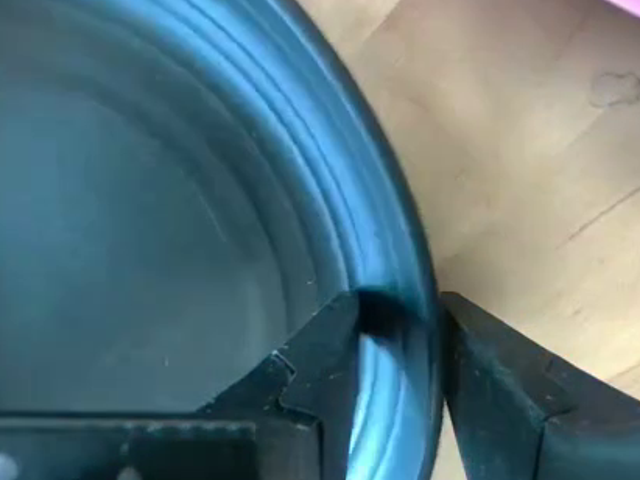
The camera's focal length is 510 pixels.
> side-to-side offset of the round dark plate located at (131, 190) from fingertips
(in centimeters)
left 5.9 centimeters
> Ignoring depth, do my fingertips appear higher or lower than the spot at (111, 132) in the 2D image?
lower
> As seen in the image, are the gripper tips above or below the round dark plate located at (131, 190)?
below
